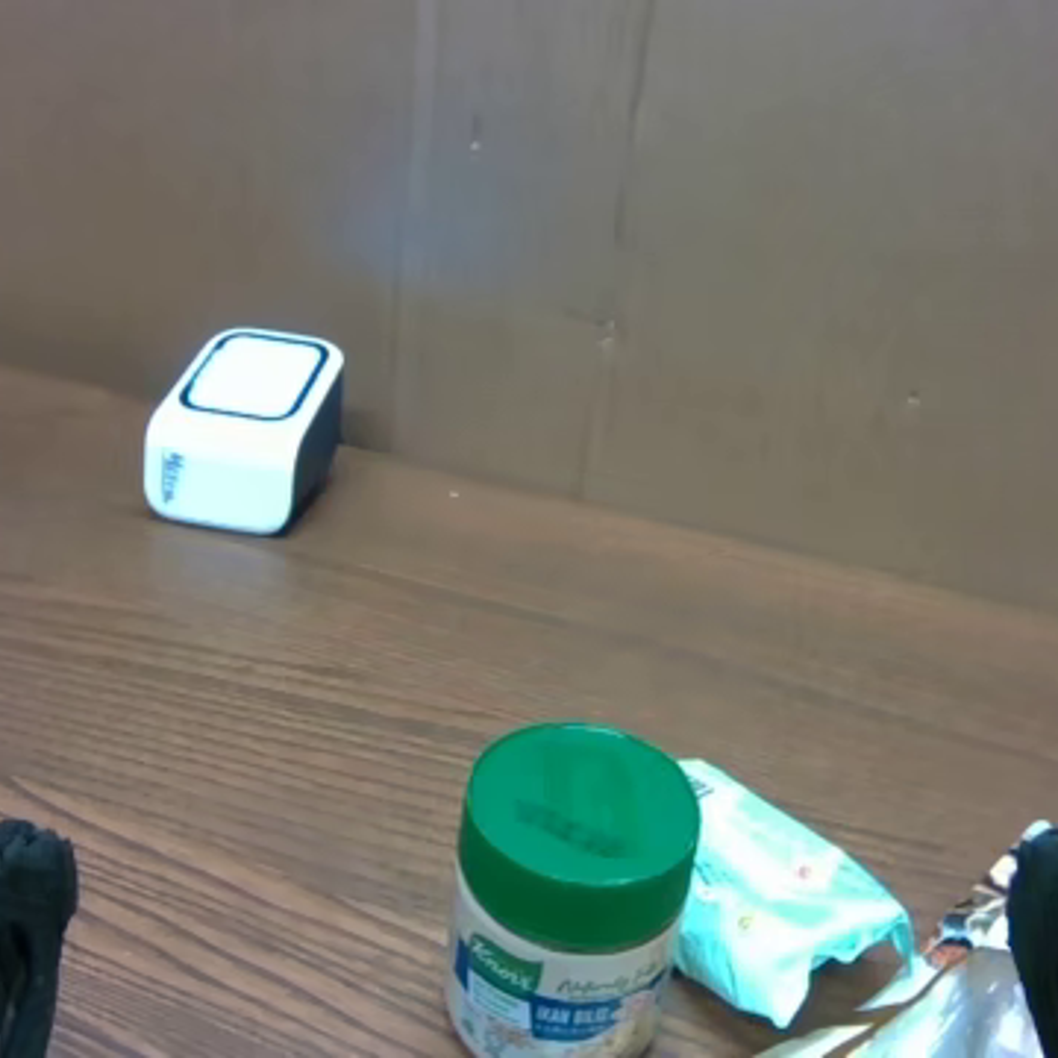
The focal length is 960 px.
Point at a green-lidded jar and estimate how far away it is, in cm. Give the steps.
Position in the image: (577, 847)
Opposite edges: (458, 882), (684, 902)
Apparent size = sqrt((684 - 458)^2 + (902 - 882)^2) = 227 px
True size: about 5.9 cm
Distance from the camera = focal length * true size / apparent size = 960 * 5.9 / 227 = 25.0 cm
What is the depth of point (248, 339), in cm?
60.3
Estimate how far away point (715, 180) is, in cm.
56.2
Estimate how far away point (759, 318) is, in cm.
58.4
